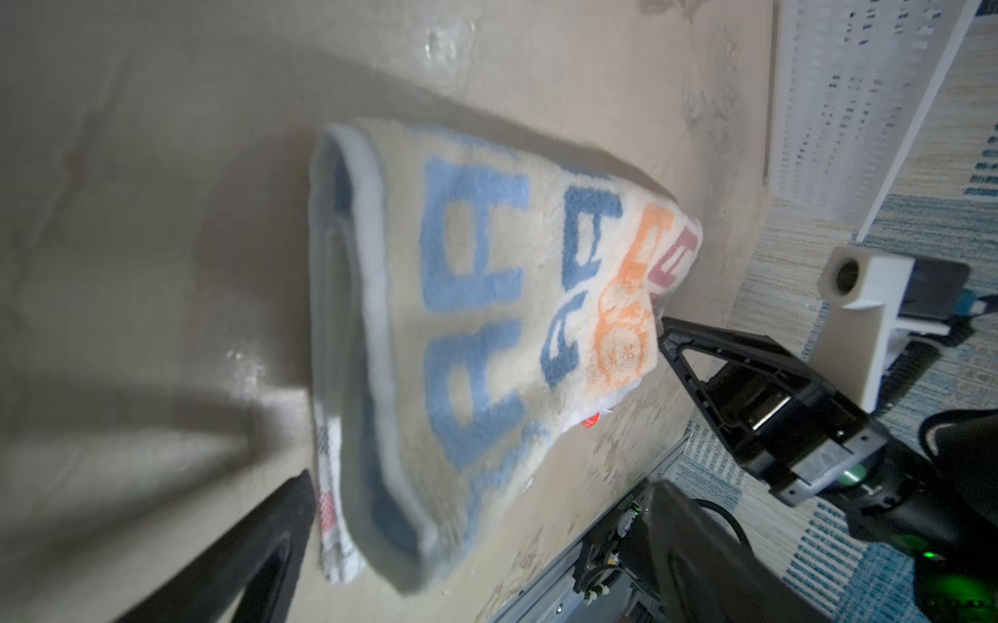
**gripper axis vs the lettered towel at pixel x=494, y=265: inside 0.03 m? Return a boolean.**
False

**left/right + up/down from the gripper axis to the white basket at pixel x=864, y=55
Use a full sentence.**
The gripper should go 29.0 cm to the right and 12.5 cm up.

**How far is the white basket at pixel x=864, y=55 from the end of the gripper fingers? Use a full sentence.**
The separation between the fingertips and the white basket at pixel x=864, y=55 measures 40.0 cm.

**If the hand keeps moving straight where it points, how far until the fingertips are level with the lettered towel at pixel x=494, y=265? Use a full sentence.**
Only counting the approach direction, the lettered towel at pixel x=494, y=265 is forward of the fingertip plane by 3.6 cm.

